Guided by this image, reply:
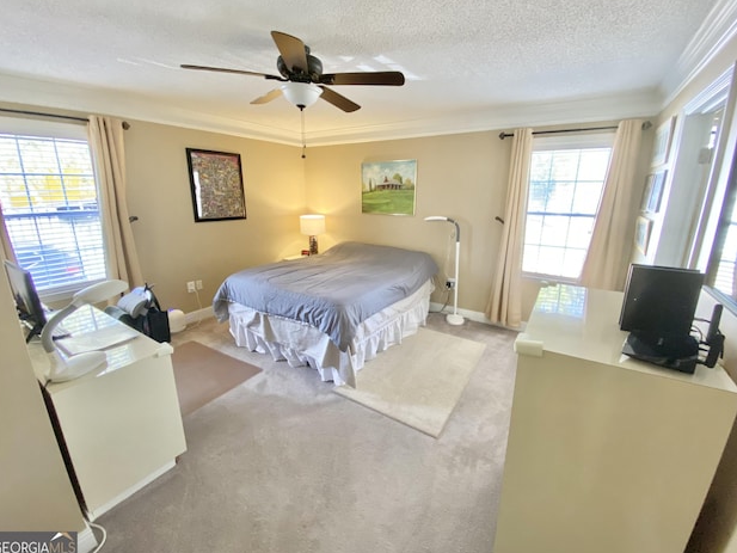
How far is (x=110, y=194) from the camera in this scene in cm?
288

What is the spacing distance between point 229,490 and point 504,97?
3596 mm

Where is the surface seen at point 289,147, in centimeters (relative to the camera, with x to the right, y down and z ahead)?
(-116, -190, 455)

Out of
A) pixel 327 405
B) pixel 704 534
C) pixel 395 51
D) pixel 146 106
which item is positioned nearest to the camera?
pixel 704 534

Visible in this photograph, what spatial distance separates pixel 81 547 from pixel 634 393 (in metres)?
2.21

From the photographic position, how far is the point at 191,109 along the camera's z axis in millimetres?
3269

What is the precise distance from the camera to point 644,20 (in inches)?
59.2

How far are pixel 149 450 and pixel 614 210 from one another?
3868 mm

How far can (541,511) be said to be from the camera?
3.56 ft

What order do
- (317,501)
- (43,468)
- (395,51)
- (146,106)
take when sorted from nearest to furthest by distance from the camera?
(43,468) → (317,501) → (395,51) → (146,106)

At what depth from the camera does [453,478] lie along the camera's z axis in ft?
5.59

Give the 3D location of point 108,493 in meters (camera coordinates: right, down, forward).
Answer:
(-1.27, 1.06, 1.54)

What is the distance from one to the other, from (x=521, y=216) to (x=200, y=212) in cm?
359

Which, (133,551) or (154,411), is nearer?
(133,551)

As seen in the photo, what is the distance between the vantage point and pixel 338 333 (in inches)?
91.3

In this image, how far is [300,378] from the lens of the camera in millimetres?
2647

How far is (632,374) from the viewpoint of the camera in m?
0.86

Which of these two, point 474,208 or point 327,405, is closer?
point 327,405

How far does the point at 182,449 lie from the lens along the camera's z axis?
180 centimetres

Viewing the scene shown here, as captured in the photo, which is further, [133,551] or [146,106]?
[146,106]

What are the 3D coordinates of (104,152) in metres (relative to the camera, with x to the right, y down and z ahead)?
(-2.37, -1.12, 2.81)

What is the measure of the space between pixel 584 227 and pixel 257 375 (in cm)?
342

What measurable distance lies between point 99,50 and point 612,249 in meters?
4.19
